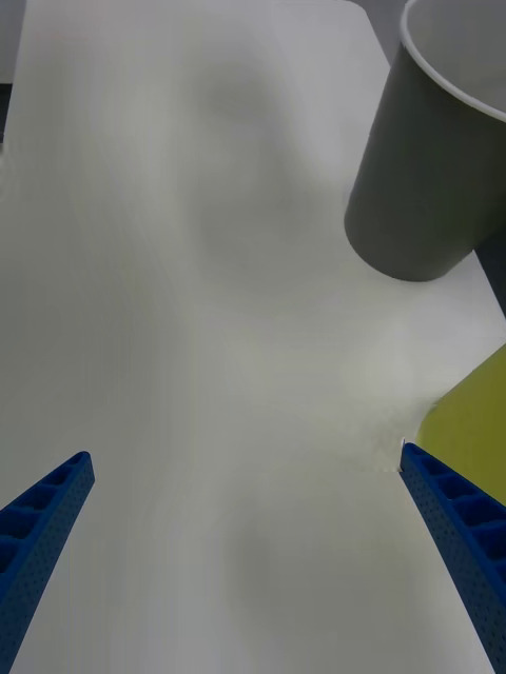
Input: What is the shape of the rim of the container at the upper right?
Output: The rim is round.
Input: Find the difference in distance from the camera, the point at (201, 91) versus the point at (104, 461).
Output: 10 in
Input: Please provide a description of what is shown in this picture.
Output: The picture shows a pale, smooth surface with a gray cup-like container at the upper right, part of a yellow-green object at the right edge, and two blue gripper fingers at the lower sides.
Input: How much distance separates the camera from the point at pixel (474, 411)?
Output: 13 in
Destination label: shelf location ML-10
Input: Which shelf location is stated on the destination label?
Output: Shelf location ML-10
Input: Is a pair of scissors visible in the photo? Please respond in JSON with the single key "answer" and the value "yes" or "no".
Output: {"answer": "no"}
